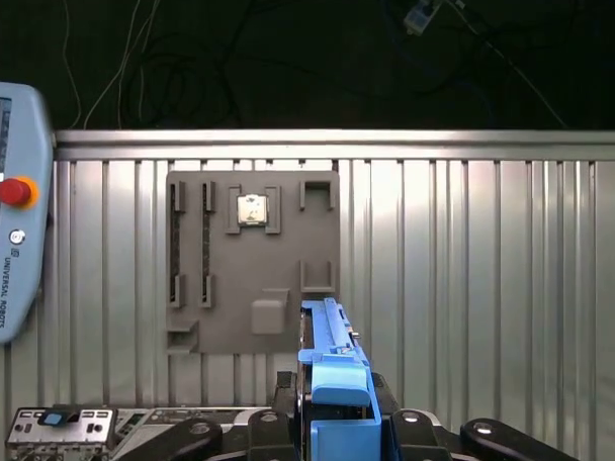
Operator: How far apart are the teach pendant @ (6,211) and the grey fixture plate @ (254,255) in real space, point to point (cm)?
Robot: 28.3 cm
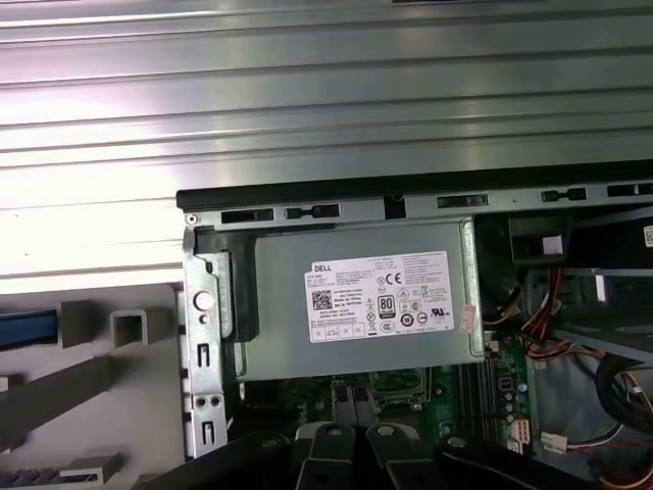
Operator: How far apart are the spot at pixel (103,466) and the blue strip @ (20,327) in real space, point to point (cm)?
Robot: 13.9 cm
